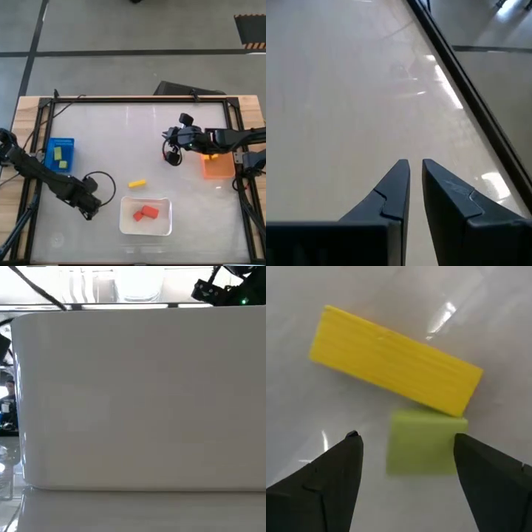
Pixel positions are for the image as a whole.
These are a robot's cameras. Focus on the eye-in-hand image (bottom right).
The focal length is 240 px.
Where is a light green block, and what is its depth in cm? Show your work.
Pixel: (422, 442)
Edge pixels: (422, 474), (431, 412)
Apparent span = sqrt((431 - 422)^2 + (474 - 412)^2) = 63 px
Physical span: about 2.9 cm
Depth = focal length * physical span / apparent span = 240 * 2.9 / 63 = 11.0 cm
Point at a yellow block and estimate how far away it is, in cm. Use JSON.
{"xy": [393, 359], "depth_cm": 10.1}
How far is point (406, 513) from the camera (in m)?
0.141
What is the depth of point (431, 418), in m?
0.105
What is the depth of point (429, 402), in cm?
10.4
